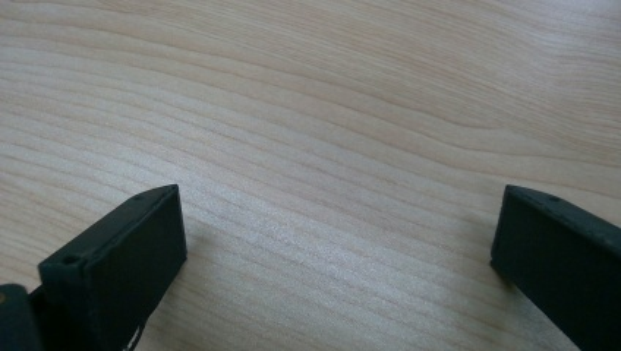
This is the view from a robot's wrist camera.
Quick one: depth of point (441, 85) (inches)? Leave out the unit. 5.0
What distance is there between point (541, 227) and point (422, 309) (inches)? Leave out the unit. 1.5
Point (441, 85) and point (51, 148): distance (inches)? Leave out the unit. 5.8
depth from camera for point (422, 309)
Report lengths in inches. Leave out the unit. 3.5
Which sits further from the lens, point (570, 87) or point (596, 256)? point (570, 87)
